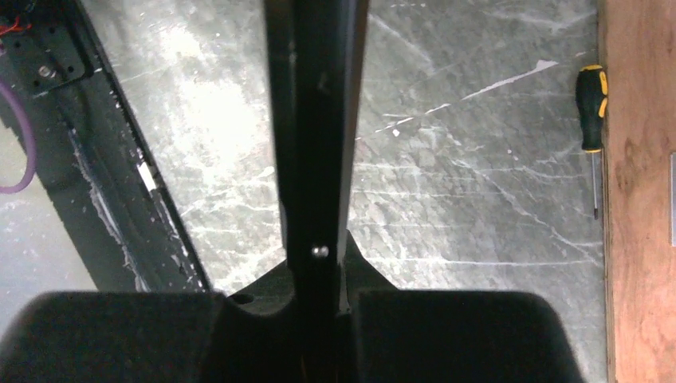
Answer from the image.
Would a rightward sideways sweep of the gripper, in the camera's view, be the direction that could clip the shaft at pixel (595, 185)? -> yes
In which direction, right or left, would the shaft at pixel (595, 185) travel across the frame if it were brought toward the middle? -> left
